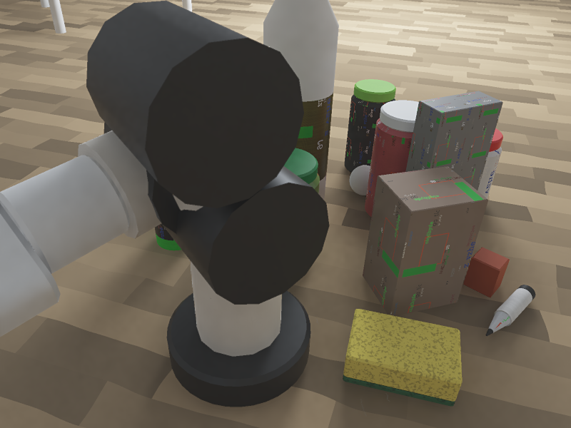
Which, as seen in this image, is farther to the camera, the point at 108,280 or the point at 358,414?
the point at 108,280

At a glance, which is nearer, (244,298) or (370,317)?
(244,298)

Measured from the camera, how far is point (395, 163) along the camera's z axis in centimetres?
58.1

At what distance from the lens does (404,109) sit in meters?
0.579

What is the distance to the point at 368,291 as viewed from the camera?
20.90 inches

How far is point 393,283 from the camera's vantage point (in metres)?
0.479

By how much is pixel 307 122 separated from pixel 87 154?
0.307 metres

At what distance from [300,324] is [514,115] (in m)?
0.743

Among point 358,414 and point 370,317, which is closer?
point 358,414

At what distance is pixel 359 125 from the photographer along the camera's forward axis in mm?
695

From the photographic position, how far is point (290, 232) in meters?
0.340

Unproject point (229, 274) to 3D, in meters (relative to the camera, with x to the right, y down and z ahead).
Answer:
(-0.037, 0.040, 0.325)

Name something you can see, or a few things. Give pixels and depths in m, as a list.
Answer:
- box (421,238): 0.448 m
- marker (512,308): 0.489 m
- block (486,272): 0.516 m
- jar (365,120): 0.685 m

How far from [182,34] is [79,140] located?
638mm

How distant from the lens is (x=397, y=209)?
44.9cm

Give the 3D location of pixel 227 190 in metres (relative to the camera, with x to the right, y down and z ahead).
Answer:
(-0.035, -0.014, 0.289)

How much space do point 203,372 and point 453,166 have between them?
35.2cm

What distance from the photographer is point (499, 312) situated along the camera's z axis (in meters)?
0.487
